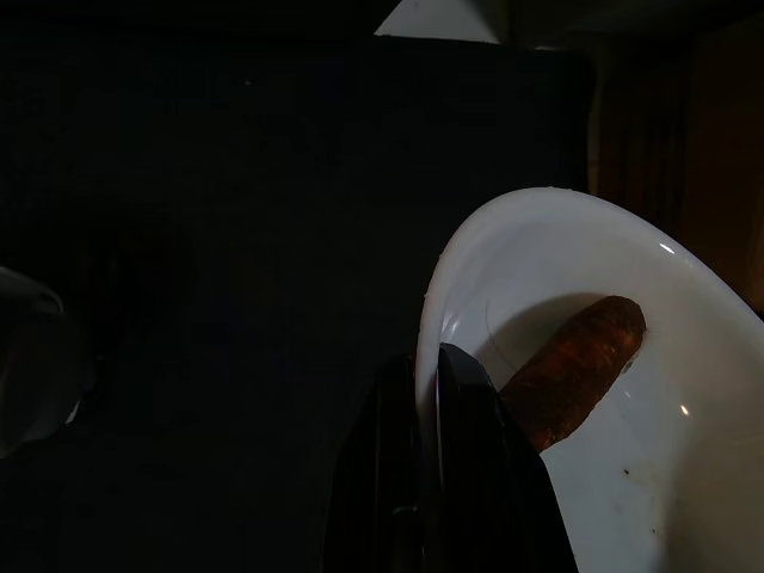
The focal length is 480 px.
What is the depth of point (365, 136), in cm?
63.7
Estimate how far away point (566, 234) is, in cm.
14.8
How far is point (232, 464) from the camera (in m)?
0.594
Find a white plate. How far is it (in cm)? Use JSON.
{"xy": [620, 393], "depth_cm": 16.9}
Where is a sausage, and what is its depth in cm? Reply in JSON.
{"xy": [574, 365], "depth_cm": 14.0}
